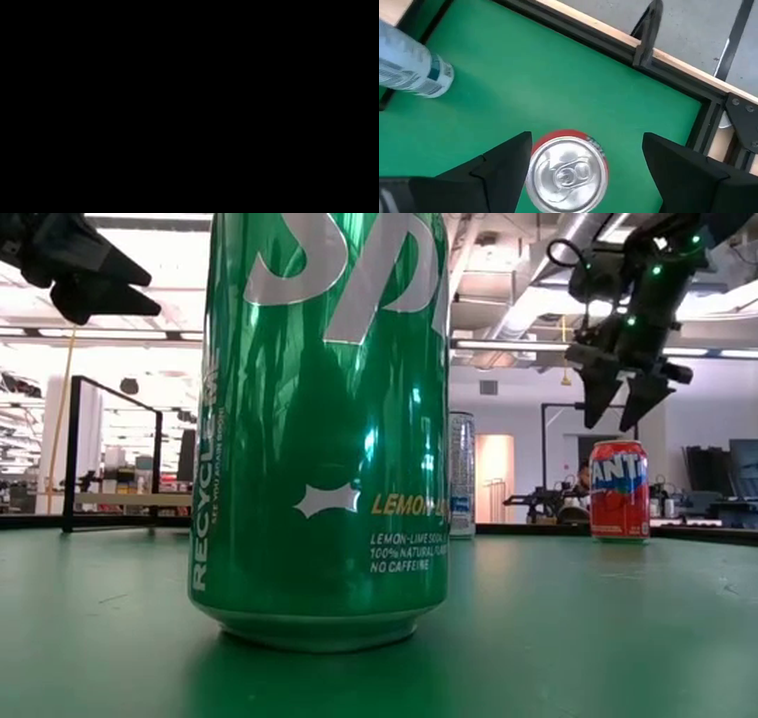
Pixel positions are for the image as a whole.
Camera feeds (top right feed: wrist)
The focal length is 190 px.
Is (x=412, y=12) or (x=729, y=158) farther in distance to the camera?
(x=729, y=158)

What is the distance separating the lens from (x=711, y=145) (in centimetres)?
26.4

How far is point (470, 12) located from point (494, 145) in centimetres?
19.8

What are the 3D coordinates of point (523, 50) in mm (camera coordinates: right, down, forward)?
(-67, -83, 275)

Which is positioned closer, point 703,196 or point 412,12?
point 703,196

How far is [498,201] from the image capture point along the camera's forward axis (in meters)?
0.068

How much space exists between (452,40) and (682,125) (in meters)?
0.349

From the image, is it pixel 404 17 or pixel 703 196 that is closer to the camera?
pixel 703 196

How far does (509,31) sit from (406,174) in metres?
0.233

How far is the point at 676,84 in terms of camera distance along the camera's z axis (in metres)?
0.272

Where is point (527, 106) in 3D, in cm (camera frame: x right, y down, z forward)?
(-5.9, -0.3, 26.3)

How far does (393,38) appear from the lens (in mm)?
165

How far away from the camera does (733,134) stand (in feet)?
0.886

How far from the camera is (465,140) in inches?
9.95

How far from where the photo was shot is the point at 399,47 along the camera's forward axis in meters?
0.170

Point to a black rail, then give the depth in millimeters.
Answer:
(616, 44), 268 millimeters

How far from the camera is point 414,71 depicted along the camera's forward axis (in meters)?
0.192
